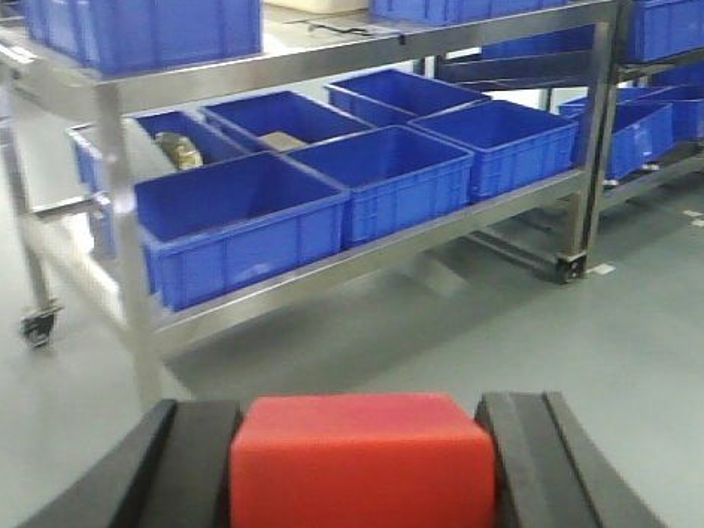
Compared with the spot at pixel (105, 91), is the spot at pixel (591, 100) farther from the camera? (Y/N) Y
distance camera the spot at pixel (612, 193)
(in m) Reply in plain English. The spot at pixel (612, 193) is at a depth of 2.35 m.
Estimate the camera's range to the spot at pixel (500, 281). (in m) Reply in plain English. Seen from the camera, the spot at pixel (500, 281) lies at a depth of 2.38 m.
Where along the depth axis is the spot at pixel (343, 327), counting from the camera? (in m) Reply in plain English. Relative to the camera, the spot at pixel (343, 327) sits at a depth of 2.14 m.
How far away from the viewer does the spot at pixel (567, 45) sit? (in m) Reply in plain English. The spot at pixel (567, 45) is at a depth of 2.36 m.
Report the point-to-point distance between the spot at pixel (105, 91) and the spot at pixel (567, 45). (in m) Reply in plain English. The Euclidean distance from the spot at pixel (105, 91) to the spot at pixel (567, 45) measures 1.65 m.
How far back from the lens is the spot at pixel (409, 108)? (in m) Reply in plain English. The distance between the lens and the spot at pixel (409, 108) is 2.61 m.
